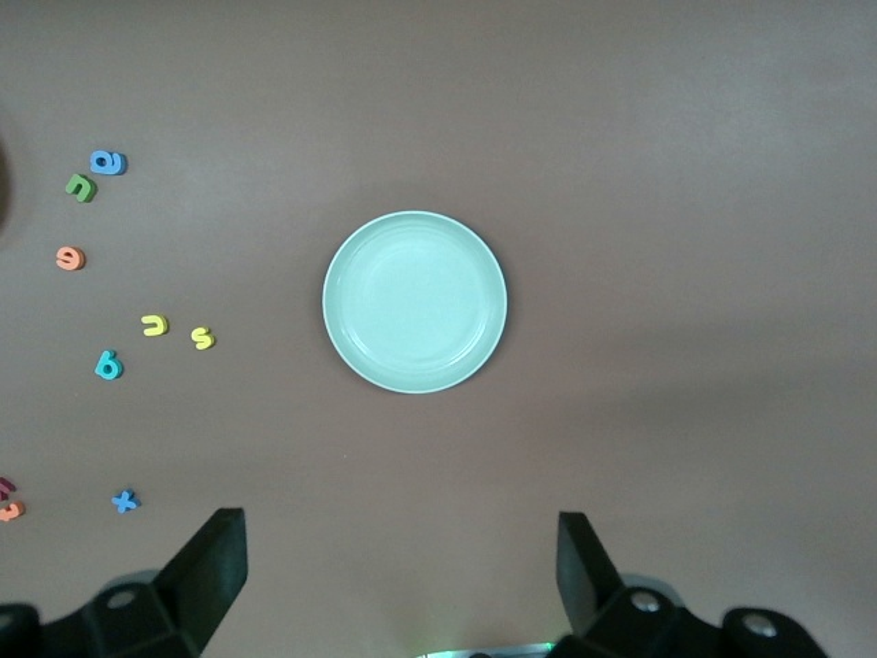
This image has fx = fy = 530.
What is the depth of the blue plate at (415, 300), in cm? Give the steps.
True size ≈ 19.8 cm
Edges: (324, 302), (506, 302)
Size in pixels = 506 - 324 = 182 px
Depth = focal length · true size / size in pixels = 530 · 19.8 / 182 = 57.7 cm
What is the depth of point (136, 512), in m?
0.655
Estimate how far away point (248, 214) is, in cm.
58.4
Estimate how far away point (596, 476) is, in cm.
63.4
